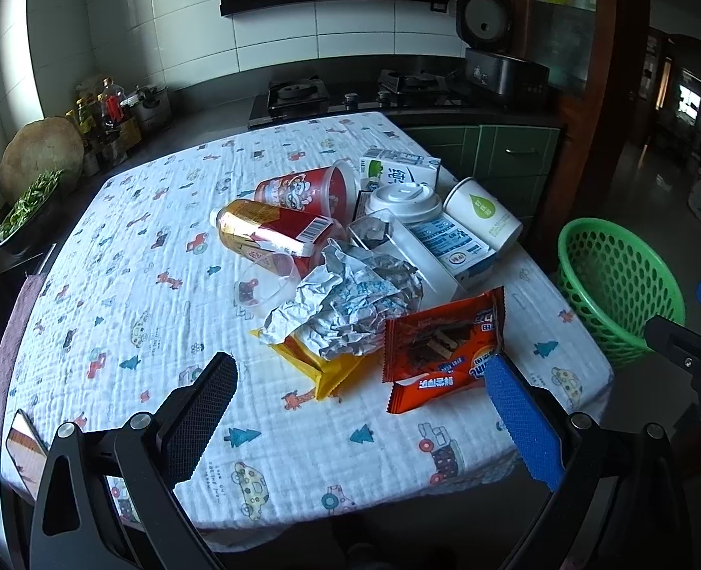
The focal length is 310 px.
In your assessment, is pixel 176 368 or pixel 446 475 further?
pixel 176 368

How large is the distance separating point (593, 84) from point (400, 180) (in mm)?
985

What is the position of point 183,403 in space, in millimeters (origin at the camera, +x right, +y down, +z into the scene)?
(-50, 36, 79)

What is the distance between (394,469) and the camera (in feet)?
0.67

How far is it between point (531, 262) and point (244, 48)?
1241 mm

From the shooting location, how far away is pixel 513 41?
91.7 centimetres

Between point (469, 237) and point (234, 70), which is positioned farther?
point (234, 70)

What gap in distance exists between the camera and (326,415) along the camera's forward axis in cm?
23.6

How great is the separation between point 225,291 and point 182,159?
1.620ft

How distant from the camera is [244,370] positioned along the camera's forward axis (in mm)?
266

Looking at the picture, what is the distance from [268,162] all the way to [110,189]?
458 millimetres

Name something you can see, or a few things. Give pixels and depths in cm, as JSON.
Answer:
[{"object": "tipped white cup", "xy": [484, 213], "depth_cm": 31.4}, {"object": "glossy orange snack wrapper", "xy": [441, 345], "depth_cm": 21.8}, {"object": "lidded paper cup", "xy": [404, 201], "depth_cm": 34.0}]

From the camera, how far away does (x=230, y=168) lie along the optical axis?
0.54m

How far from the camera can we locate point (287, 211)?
31.4cm

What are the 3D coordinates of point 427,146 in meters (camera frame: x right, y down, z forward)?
(0.231, -0.415, 0.844)

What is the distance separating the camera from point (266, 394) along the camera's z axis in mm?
250

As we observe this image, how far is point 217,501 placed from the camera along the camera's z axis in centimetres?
18.4

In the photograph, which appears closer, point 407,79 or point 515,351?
point 515,351
